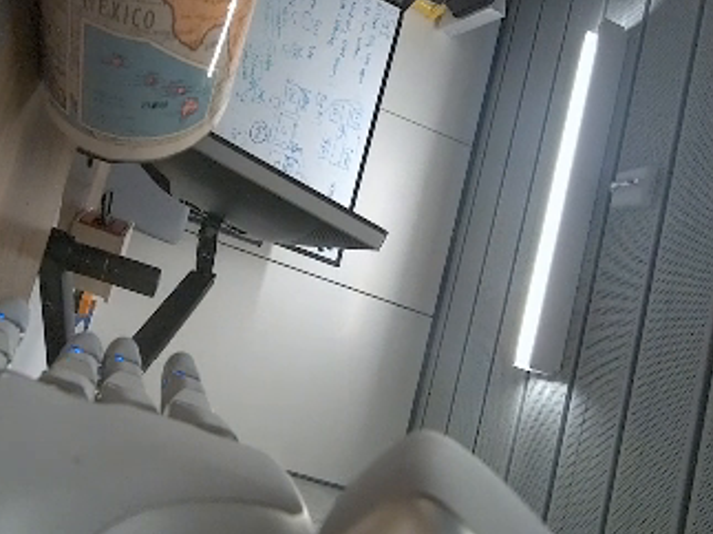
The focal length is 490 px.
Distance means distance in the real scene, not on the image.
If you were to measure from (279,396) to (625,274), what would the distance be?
1.413m

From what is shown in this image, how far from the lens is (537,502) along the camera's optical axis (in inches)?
73.40

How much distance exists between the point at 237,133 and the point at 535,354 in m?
1.395

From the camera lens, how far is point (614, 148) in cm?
207.3

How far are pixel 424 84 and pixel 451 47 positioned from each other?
247 millimetres

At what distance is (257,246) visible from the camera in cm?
230.5

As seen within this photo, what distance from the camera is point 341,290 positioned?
2.485 m

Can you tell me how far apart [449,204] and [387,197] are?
1.132 ft

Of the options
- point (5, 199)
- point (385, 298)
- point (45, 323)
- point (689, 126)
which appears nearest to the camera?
point (5, 199)

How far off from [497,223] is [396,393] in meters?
0.889

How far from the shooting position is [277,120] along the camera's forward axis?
2.126 metres

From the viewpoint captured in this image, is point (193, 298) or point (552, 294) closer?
point (193, 298)

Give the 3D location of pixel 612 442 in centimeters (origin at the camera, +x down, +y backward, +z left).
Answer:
(50.3, -171.9, -74.8)

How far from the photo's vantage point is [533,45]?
105.59 inches

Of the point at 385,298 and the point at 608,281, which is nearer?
the point at 608,281

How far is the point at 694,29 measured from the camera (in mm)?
1950

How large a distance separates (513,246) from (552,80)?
71.2 centimetres

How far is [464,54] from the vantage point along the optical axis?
284.8 centimetres

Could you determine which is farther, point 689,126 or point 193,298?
point 689,126

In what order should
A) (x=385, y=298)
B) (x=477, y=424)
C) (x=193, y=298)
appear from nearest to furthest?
(x=193, y=298) < (x=477, y=424) < (x=385, y=298)

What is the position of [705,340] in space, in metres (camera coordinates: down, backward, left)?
(0.193, -1.600, -0.910)

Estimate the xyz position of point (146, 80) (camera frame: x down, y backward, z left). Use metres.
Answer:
(-0.109, -0.288, 0.131)

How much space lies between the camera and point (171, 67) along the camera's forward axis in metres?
0.290
